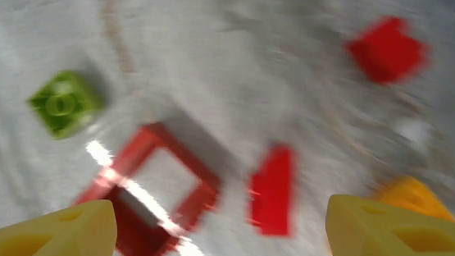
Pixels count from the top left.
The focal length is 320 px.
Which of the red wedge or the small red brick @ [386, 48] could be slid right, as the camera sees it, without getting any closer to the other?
the small red brick
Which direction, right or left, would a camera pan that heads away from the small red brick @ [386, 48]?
left
